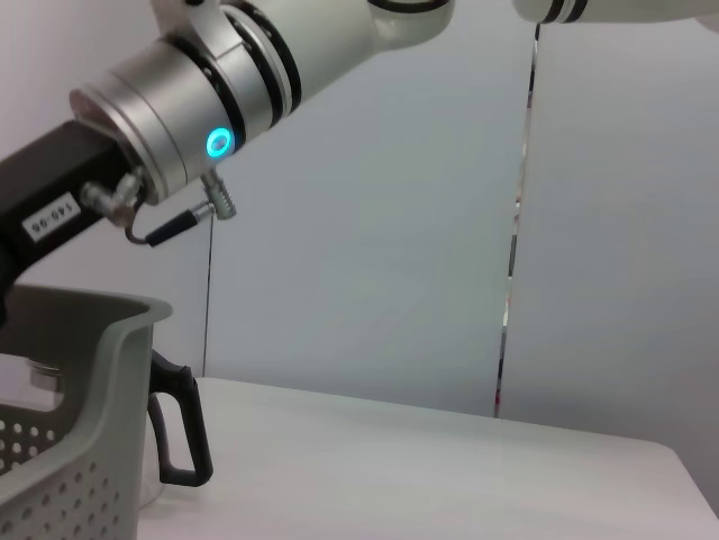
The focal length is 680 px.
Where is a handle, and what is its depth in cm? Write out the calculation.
Location: (171, 379)
Edges: (167, 360), (188, 487)
Size in the image = sqrt((188 - 167)^2 + (487 - 360)^2) = 129 px
Actual size: about 10.1 cm
Distance from the camera = focal length * actual size / size in the image = 680 * 10.1 / 129 = 53.2 cm
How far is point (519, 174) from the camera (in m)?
0.835
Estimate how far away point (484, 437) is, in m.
0.742
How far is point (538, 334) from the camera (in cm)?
85.0
